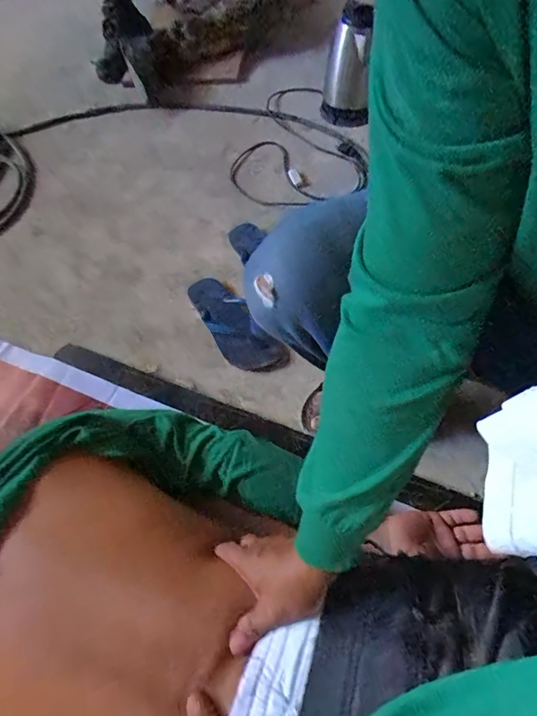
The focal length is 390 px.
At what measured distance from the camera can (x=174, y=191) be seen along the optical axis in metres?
1.096

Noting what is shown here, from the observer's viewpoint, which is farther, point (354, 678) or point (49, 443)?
point (49, 443)

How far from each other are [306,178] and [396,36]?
34.24 inches

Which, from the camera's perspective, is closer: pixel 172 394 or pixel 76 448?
pixel 76 448

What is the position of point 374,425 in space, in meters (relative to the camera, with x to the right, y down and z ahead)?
(0.081, 0.052, 0.302)

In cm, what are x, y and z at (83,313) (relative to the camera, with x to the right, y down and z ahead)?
(-39.2, -9.4, 83.2)

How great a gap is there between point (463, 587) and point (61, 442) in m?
0.481

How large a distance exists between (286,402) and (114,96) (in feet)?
4.403

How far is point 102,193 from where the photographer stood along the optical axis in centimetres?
121.5

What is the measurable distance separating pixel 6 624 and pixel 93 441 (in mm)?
204

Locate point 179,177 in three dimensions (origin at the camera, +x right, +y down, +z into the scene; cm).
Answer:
(-23.9, -48.6, 105.9)

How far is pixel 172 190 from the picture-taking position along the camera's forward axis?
3.569 feet

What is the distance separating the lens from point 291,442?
65.1 cm

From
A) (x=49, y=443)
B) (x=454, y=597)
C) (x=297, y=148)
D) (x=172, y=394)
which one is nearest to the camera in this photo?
(x=454, y=597)

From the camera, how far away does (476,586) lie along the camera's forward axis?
0.384 metres

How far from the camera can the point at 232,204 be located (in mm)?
1061

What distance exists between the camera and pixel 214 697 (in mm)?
355

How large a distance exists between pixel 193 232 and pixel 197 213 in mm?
51

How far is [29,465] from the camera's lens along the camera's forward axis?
471 mm

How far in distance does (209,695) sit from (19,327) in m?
0.762

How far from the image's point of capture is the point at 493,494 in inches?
10.52

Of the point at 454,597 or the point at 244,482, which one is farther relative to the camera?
the point at 244,482

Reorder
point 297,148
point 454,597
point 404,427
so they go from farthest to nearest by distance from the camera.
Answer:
point 297,148, point 454,597, point 404,427
